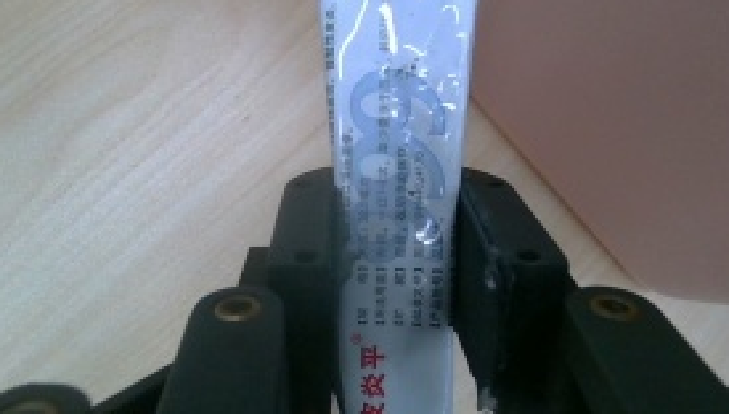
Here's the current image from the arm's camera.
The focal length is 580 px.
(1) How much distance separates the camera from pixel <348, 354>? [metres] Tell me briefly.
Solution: Maybe 0.101 m.
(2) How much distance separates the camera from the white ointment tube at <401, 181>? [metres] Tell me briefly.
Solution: Maybe 0.093 m.
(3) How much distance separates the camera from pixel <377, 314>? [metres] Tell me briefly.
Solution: Maybe 0.098 m.
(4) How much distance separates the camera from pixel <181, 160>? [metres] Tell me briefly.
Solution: Maybe 0.190 m.
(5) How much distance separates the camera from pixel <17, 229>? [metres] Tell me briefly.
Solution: Maybe 0.176 m.
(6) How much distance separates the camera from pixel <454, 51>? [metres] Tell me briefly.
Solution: Maybe 0.087 m.
